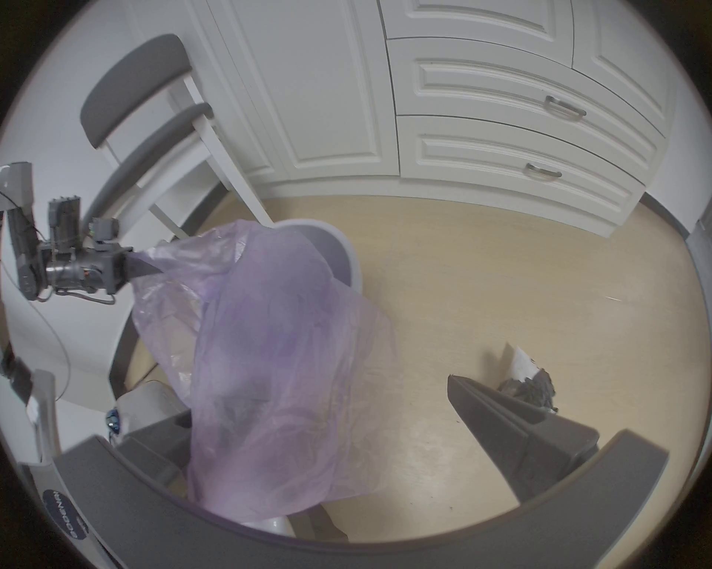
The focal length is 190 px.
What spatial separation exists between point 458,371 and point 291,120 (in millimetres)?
754

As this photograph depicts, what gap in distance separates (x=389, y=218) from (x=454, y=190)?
8.62 inches

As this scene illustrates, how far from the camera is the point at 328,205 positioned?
0.653m

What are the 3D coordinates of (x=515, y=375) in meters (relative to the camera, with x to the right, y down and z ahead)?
(0.278, 0.158, 0.254)

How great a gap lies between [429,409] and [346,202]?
636mm

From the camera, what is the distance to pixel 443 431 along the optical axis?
279 millimetres

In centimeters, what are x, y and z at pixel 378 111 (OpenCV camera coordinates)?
(5.5, -42.1, 36.7)

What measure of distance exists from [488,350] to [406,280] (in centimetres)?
23.5

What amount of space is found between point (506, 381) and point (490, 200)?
502 millimetres

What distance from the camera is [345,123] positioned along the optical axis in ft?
1.359

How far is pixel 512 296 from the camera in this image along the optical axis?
367mm

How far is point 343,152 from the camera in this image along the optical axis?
499mm

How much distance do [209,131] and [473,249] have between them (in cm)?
62.3

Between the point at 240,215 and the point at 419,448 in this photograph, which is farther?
the point at 240,215

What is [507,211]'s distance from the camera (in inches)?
19.00

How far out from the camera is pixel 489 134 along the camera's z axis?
32.1 centimetres

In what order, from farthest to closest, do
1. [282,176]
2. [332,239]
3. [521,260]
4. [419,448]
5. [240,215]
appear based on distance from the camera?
[240,215]
[282,176]
[521,260]
[419,448]
[332,239]

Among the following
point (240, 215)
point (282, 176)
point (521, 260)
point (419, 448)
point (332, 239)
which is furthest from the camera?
point (240, 215)

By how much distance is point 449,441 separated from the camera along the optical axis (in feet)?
0.875

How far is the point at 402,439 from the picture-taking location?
28.7 centimetres

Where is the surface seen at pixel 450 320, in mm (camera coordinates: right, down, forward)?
(200, 76, 378)

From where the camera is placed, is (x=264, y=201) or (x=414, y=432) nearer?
(x=414, y=432)

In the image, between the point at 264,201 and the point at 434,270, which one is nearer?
the point at 434,270
